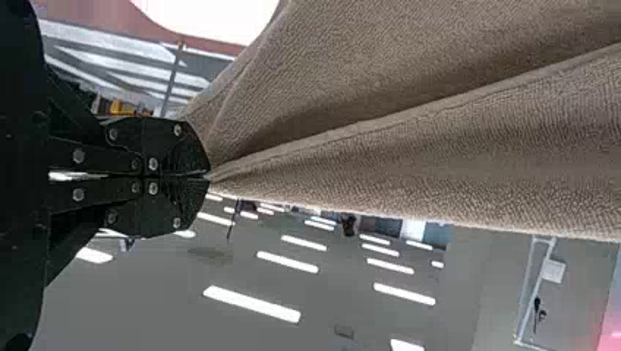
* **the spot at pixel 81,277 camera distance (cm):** 364
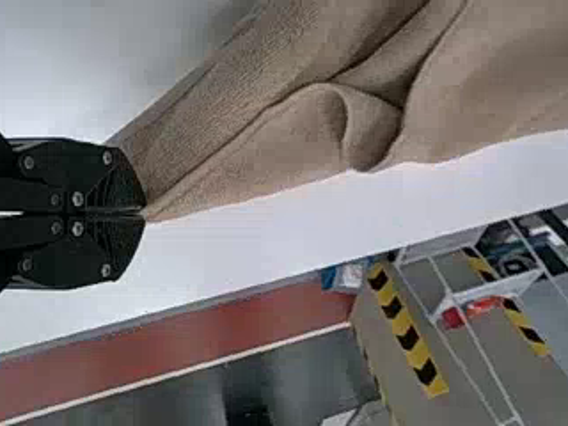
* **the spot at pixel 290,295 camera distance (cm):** 243
